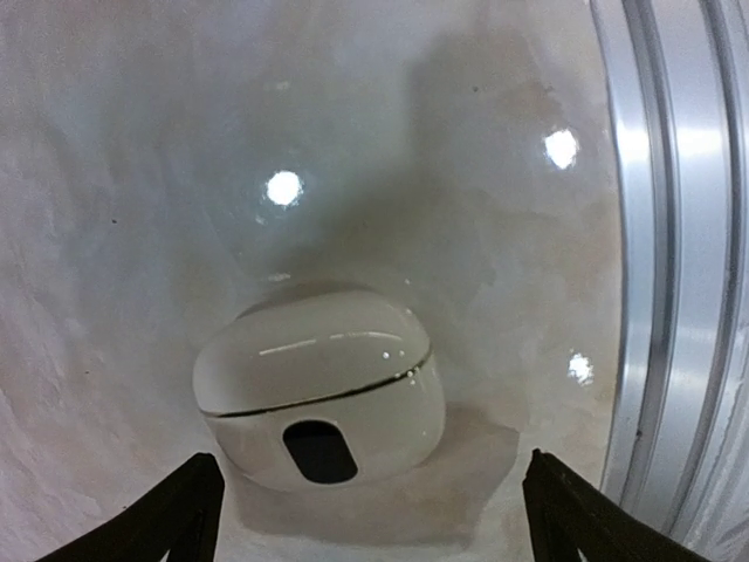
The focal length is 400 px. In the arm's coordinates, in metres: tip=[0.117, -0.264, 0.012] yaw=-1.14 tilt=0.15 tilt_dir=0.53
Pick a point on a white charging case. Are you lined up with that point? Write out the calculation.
White charging case: pixel (318, 389)
Where the gripper would land: (372, 455)
Gap right in the image ≈ -0.010 m
Gap up in the image ≈ 0.036 m
Image right, in the arm's axes = (cos(yaw), sin(yaw)) = (cos(-1.14), sin(-1.14)) = (0.418, -0.909)
Image up, in the arm's axes = (-sin(yaw), cos(yaw)) = (0.909, 0.418)
Move = gap right × image right + gap up × image up = -0.010 × (0.418, -0.909) + 0.036 × (0.909, 0.418) = (0.029, 0.024) m
Goal = tip + move = (0.117, -0.264) + (0.029, 0.024) = (0.146, -0.240) m
Length of the move = √(0.029² + 0.024²) = 0.038 m
Lined up (within 0.02 m)? 0.038 ≥ 0.02, so no
